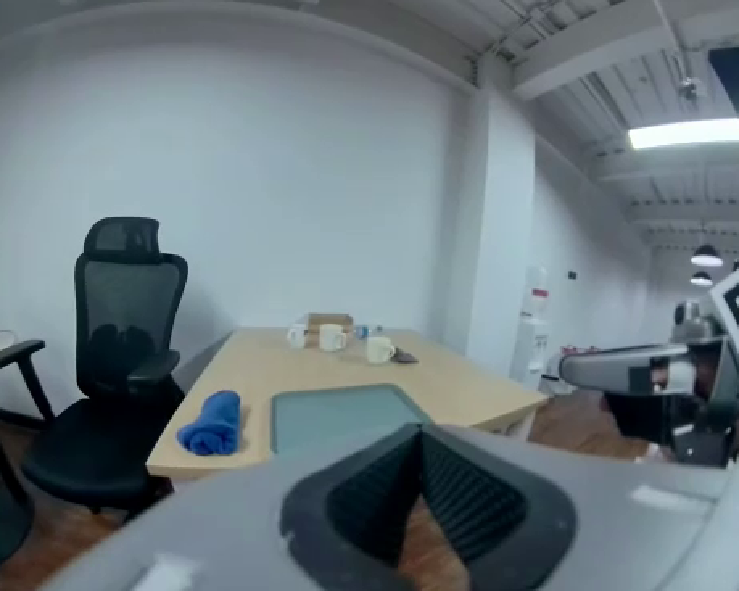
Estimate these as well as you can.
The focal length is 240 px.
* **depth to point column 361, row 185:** 131 cm
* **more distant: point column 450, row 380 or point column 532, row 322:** point column 532, row 322
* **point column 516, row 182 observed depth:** 145 cm
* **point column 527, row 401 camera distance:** 61 cm
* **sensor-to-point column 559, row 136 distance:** 202 cm
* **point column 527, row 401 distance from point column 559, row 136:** 313 cm
